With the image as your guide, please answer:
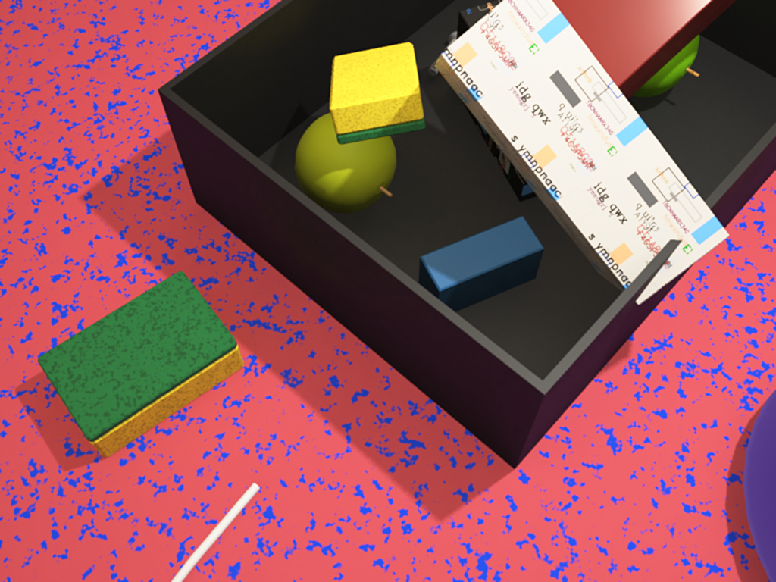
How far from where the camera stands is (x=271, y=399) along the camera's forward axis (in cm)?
55.6

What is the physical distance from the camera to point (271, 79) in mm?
604

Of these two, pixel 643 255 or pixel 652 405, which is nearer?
pixel 643 255

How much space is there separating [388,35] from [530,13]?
25.3 centimetres

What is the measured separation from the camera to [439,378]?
519 millimetres

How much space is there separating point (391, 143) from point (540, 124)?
0.498 ft

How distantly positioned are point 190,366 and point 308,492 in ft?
0.35

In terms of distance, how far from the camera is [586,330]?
22.72 inches

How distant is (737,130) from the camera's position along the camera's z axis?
2.171ft

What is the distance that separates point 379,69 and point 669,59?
199mm

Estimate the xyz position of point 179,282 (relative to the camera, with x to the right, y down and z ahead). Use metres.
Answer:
(-0.136, -0.006, 0.559)

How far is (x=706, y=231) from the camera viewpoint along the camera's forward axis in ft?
1.55

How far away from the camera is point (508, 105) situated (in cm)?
46.1

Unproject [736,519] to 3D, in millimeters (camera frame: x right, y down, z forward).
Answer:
(210, 138, 517)

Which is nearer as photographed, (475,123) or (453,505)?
(453,505)

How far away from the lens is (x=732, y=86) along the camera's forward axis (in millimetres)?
684

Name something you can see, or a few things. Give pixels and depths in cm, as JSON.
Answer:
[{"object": "block", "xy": [482, 264], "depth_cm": 55.5}]

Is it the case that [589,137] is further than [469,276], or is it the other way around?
[469,276]
